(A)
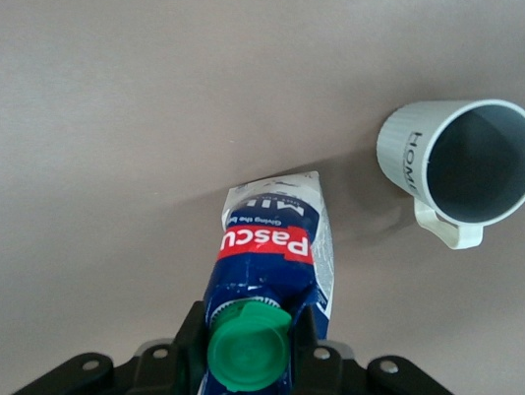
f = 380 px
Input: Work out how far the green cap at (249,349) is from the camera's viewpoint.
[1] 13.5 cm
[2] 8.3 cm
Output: [1] 13.5 cm
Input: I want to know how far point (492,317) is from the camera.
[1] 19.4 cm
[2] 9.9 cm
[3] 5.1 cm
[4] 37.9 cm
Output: [4] 37.9 cm
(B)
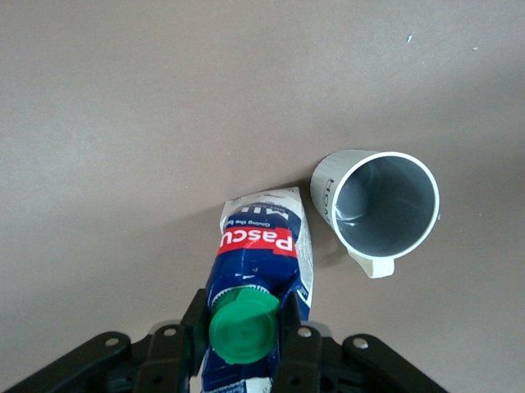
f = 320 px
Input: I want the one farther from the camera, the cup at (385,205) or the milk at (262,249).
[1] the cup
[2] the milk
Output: [1] the cup
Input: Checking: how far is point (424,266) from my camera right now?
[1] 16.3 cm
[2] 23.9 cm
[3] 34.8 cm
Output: [3] 34.8 cm
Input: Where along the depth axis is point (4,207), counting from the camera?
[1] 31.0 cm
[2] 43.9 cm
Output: [1] 31.0 cm
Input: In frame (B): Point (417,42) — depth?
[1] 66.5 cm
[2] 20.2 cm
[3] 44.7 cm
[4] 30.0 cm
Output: [4] 30.0 cm
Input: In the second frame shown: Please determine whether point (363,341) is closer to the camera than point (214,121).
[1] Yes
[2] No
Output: [1] Yes
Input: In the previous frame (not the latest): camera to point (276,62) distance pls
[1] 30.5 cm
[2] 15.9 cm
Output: [1] 30.5 cm
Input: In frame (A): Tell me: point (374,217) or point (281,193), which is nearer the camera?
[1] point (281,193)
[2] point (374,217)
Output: [1] point (281,193)
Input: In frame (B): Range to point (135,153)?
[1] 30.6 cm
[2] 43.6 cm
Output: [1] 30.6 cm
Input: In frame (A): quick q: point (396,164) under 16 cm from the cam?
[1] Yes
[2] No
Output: [2] No
